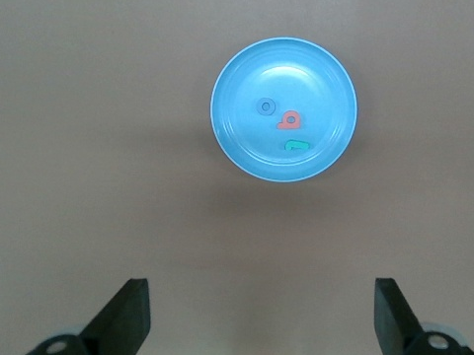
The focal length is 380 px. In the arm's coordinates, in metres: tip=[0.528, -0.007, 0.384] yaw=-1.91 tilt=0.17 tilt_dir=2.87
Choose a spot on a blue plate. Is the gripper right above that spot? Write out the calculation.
Blue plate: pixel (282, 107)
Where the gripper would land: (276, 116)
Gap right in the image ≈ 0.009 m
Gap up in the image ≈ 0.013 m
Image right, in the arm's axes = (cos(yaw), sin(yaw)) = (cos(-1.91), sin(-1.91)) = (-0.333, -0.943)
Image up, in the arm's axes = (-sin(yaw), cos(yaw)) = (0.943, -0.333)
Move = gap right × image right + gap up × image up = 0.009 × (-0.333, -0.943) + 0.013 × (0.943, -0.333) = (0.009, -0.013) m
New position = tip + move = (0.528, -0.007) + (0.009, -0.013) = (0.537, -0.020) m
Length of the move = √(0.009² + (-0.013)²) = 0.016 m
Lined up (within 0.02 m)? 0.016 < 0.02, so yes
